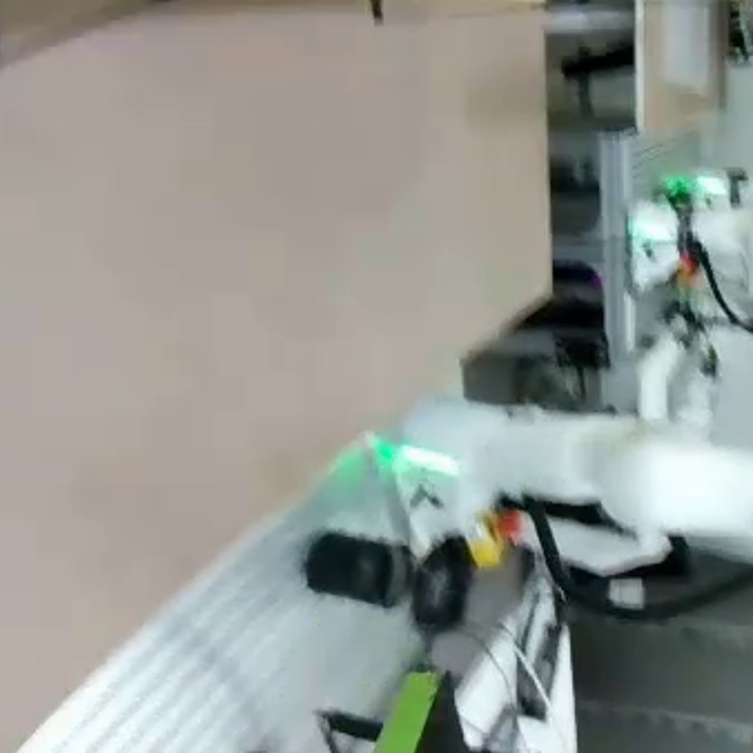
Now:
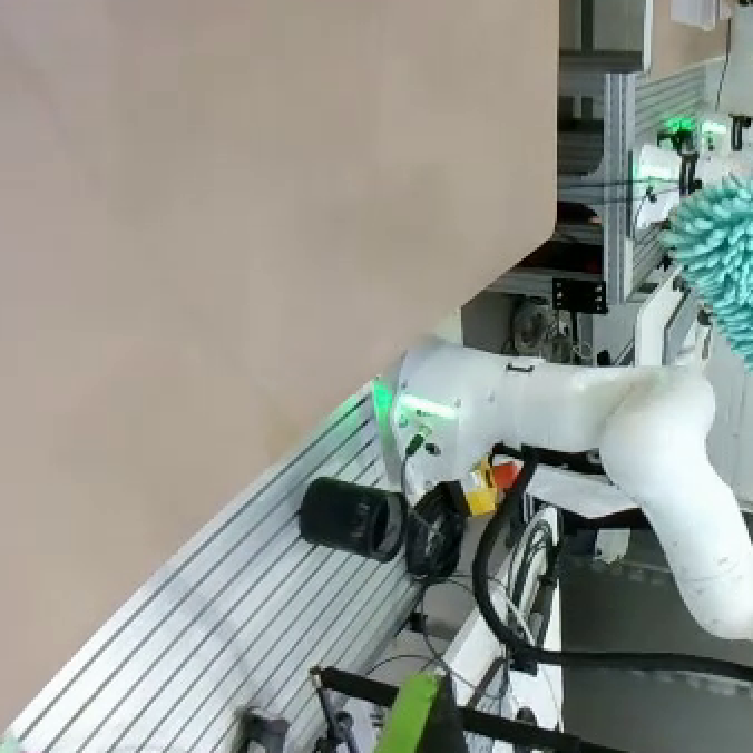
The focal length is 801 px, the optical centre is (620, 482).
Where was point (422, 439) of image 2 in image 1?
[425, 493]
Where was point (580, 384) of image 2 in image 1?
[583, 430]
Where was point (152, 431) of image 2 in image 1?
[157, 475]
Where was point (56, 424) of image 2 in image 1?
[66, 466]
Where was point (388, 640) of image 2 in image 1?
[396, 688]
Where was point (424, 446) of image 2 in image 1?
[427, 499]
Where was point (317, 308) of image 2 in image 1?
[313, 361]
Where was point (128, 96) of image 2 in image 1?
[127, 162]
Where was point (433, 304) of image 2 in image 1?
[434, 357]
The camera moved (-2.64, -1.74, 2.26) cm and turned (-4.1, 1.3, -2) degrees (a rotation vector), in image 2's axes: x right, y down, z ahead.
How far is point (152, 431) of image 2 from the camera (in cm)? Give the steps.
In image 1: (157, 475)
Lens distortion: too large to triangulate
Estimated depth ~ 46.0 cm
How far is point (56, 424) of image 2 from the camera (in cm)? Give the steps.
In image 1: (66, 466)
Lens distortion: too large to triangulate
Estimated depth ~ 37.7 cm
